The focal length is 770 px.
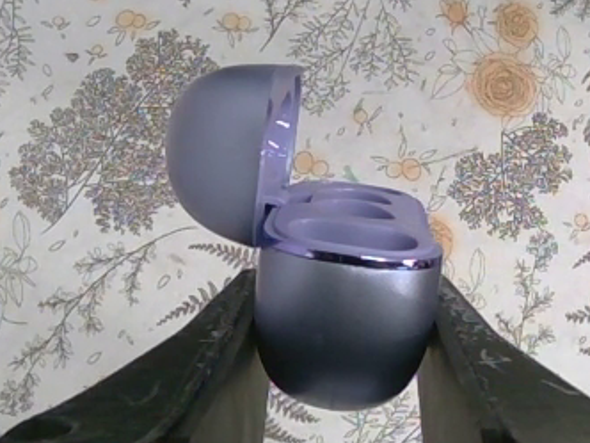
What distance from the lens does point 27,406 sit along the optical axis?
15.69 inches

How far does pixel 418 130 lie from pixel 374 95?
0.033 meters

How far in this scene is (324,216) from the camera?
4.63 inches

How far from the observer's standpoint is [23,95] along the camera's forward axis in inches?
17.00

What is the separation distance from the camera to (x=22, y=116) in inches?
16.92

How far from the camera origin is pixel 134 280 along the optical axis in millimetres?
413

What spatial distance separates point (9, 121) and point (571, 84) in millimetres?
323

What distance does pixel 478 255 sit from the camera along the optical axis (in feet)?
1.385

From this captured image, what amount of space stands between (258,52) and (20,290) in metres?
0.183

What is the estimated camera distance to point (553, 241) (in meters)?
0.425

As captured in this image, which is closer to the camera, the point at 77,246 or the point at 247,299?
the point at 247,299

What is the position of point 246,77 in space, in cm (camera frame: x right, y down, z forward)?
(-0.7, -2.2, 11.5)

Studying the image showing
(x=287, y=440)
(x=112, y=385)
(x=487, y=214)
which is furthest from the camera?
(x=487, y=214)

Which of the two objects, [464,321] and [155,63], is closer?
[464,321]

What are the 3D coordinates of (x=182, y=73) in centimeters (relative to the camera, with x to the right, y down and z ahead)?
(-6.3, -8.4, 43.8)

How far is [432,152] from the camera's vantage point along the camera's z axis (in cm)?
43.3

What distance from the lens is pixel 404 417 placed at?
1.323 ft

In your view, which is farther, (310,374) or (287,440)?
(287,440)

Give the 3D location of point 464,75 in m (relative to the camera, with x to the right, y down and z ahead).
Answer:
(0.101, -0.086, 0.444)

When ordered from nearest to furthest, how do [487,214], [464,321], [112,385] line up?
1. [112,385]
2. [464,321]
3. [487,214]

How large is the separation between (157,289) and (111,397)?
330 mm

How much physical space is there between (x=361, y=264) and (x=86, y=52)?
37.0 centimetres
